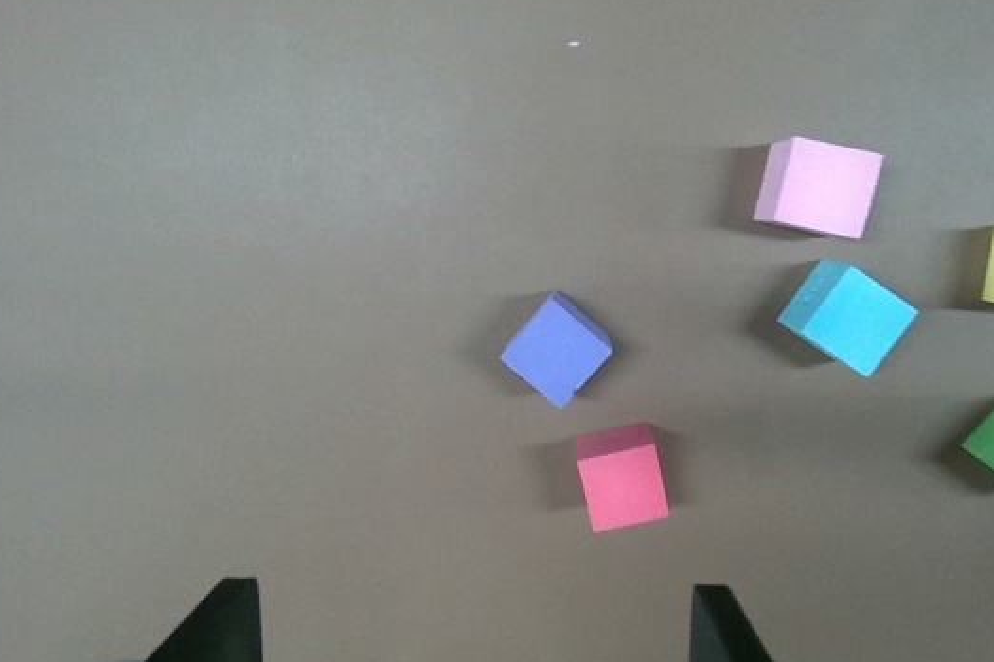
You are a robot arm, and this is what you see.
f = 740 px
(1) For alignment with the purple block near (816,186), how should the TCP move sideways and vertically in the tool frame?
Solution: I'd say 21.5 cm right and 14.2 cm up.
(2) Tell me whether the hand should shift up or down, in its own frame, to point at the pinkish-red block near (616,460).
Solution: You'd move down.
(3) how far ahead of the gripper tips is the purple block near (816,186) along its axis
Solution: 36.0 cm from the fingertips.
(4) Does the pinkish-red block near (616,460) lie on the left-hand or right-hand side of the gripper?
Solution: Going by the photo, right.
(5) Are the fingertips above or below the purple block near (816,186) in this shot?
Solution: The fingertips appear below the purple block near (816,186) in the shot.
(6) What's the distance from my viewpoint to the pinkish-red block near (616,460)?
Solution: It's about 55.0 cm away.
